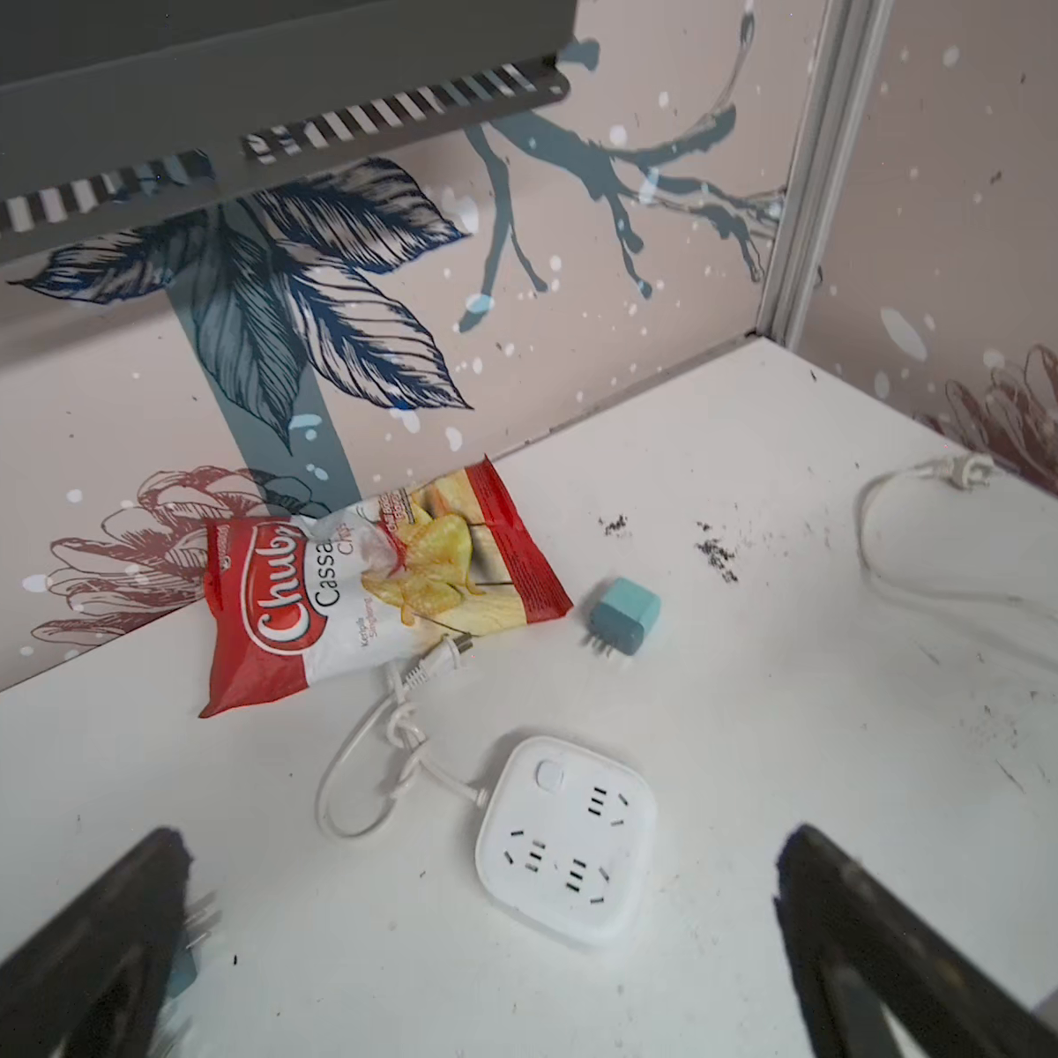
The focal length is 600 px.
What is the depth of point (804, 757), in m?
0.401
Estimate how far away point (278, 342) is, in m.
0.497
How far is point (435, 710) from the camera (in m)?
0.454
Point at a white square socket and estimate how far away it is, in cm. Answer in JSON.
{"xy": [567, 843], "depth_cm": 35.3}
